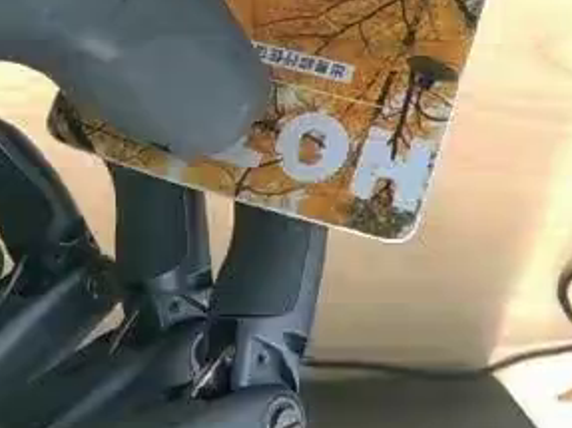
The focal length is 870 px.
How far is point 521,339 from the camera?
19.21 inches

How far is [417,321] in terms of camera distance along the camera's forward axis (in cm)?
45.6

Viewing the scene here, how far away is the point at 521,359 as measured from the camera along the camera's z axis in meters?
0.492

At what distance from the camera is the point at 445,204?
399 millimetres

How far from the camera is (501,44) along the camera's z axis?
340mm

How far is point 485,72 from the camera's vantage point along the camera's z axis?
348 millimetres

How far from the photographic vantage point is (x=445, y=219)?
0.406 meters

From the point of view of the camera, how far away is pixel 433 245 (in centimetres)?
41.6

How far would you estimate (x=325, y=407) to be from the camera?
443mm
